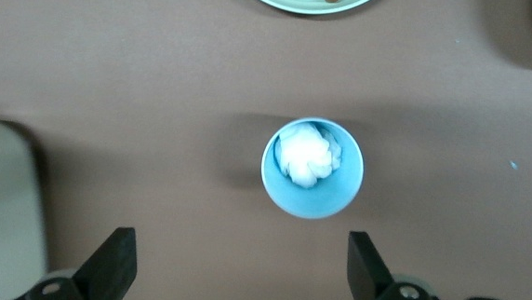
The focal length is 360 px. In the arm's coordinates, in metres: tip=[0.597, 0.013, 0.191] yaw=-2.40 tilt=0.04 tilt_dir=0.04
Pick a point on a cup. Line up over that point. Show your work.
Cup: pixel (333, 193)
Going straight down, the gripper lands at: (261, 164)
Gap right in the image: about 0.062 m
Gap up in the image: about -0.014 m
Image right, in the arm's axes = (cos(yaw), sin(yaw)) = (cos(-2.40), sin(-2.40)) = (-0.737, -0.675)
Image up, in the arm's axes = (-sin(yaw), cos(yaw)) = (0.675, -0.737)
Move = gap right * image right + gap up * image up = 0.062 * (-0.737, -0.675) + (-0.014) * (0.675, -0.737) = (-0.055, -0.032) m
Goal = tip + move = (0.597, 0.013) + (-0.055, -0.032) = (0.542, -0.019) m
Length of the move = sqrt((-0.055)^2 + (-0.032)^2) = 0.064 m
Lined up before the move (within 0.02 m)? 0.064 >= 0.02, so no
